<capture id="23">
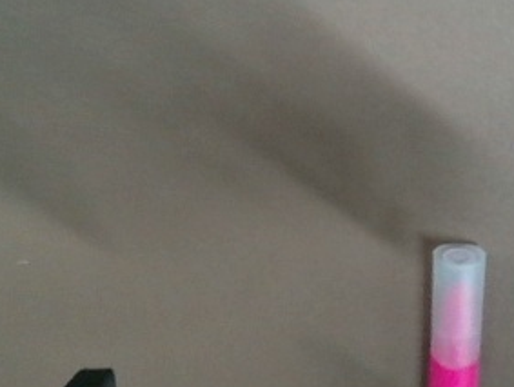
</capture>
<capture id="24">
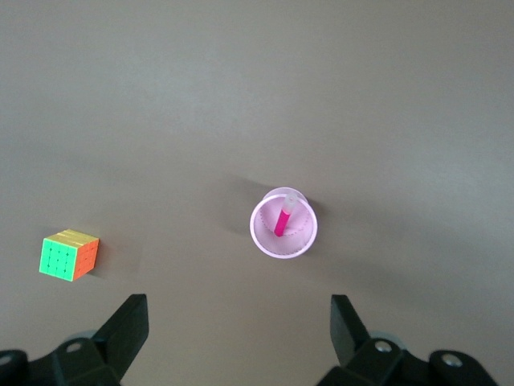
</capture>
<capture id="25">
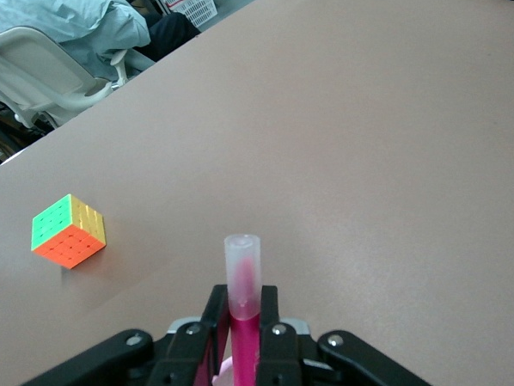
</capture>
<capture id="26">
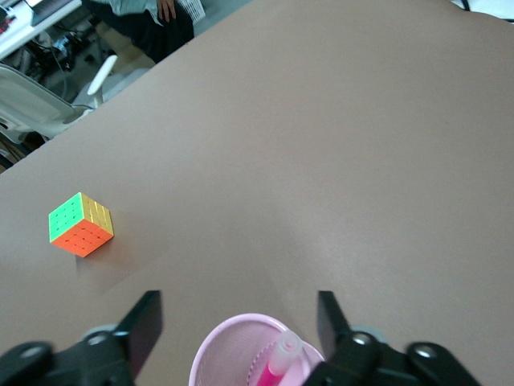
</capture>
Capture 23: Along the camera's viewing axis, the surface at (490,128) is 0.188 metres out.
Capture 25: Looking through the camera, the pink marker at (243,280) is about 0.138 metres away.
